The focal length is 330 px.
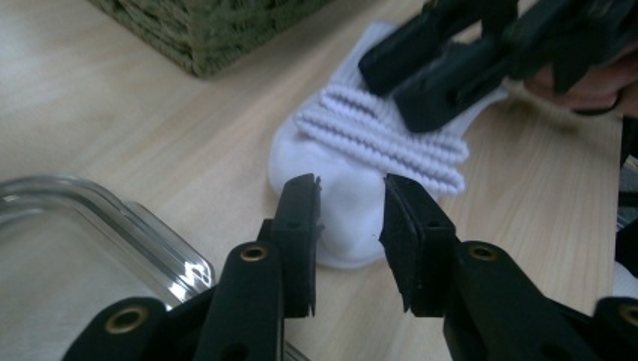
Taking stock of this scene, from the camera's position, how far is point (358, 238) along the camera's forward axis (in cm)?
13.0

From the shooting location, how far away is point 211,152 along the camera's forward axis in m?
0.146

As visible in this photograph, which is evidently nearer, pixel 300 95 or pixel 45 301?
pixel 45 301

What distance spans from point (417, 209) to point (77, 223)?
0.380 feet

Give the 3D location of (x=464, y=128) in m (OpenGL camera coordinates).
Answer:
(0.070, 0.025, -0.159)

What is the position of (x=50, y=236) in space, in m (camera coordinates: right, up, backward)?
(-0.092, -0.019, -0.111)

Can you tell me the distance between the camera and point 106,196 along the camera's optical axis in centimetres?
12.0

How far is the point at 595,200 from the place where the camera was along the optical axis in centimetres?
19.6

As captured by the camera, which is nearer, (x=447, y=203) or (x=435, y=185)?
(x=435, y=185)

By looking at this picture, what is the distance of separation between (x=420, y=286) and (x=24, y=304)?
11.8cm

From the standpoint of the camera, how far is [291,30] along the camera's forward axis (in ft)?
0.673

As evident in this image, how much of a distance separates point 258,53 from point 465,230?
147 millimetres

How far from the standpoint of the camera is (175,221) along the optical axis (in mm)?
127

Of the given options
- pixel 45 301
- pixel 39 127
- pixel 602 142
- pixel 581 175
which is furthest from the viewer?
pixel 602 142

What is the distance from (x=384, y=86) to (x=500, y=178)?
0.089 m

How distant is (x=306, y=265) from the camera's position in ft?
0.238

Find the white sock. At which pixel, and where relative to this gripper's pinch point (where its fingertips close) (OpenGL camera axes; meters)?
[354, 187], offset (0.004, 0.005, -0.013)

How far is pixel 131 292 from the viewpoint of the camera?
10.9 centimetres
